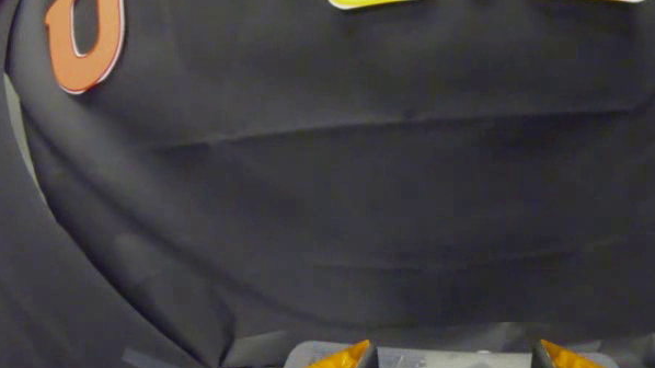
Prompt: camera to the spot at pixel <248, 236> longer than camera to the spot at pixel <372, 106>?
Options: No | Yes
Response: Yes

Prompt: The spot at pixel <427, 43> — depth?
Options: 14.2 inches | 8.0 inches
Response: 14.2 inches

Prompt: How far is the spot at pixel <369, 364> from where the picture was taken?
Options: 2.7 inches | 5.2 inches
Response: 5.2 inches

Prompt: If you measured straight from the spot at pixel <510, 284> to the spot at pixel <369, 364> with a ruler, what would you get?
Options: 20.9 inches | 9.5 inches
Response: 20.9 inches

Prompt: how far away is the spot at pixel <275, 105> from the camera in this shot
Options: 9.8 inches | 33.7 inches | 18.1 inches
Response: 18.1 inches

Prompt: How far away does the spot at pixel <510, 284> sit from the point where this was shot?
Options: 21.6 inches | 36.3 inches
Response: 21.6 inches

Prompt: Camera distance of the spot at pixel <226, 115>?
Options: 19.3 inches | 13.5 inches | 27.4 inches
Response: 19.3 inches

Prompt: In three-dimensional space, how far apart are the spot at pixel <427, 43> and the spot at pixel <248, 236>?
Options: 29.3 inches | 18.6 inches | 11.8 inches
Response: 18.6 inches

